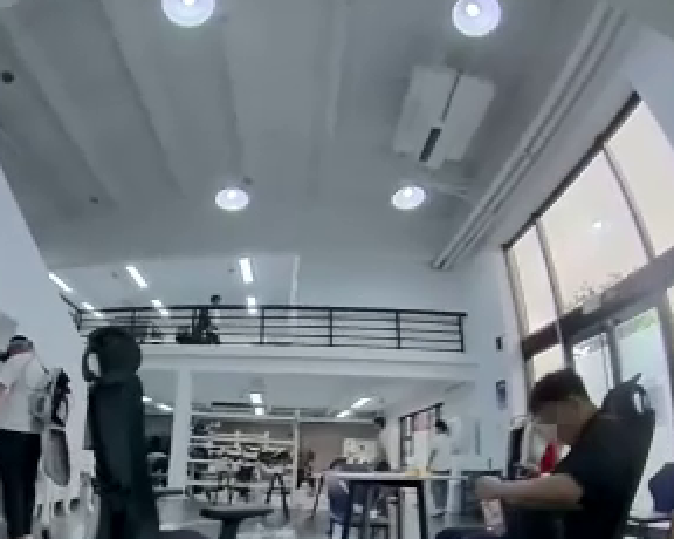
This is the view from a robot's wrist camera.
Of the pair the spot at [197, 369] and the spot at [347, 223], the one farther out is the spot at [347, 223].
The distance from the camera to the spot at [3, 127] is 433 cm.
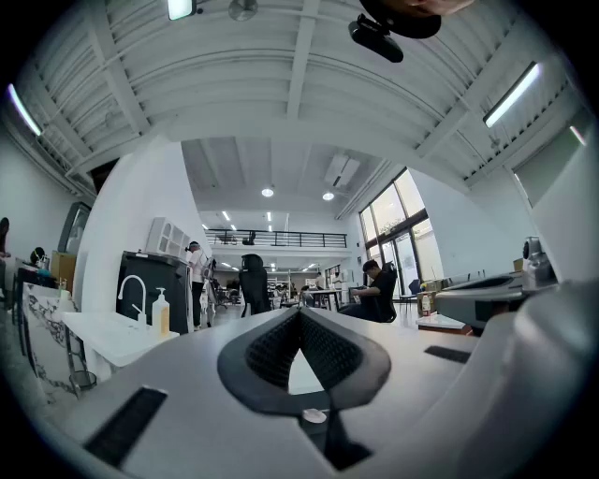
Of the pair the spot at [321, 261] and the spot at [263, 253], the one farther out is the spot at [321, 261].
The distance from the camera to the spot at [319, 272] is 783 cm.
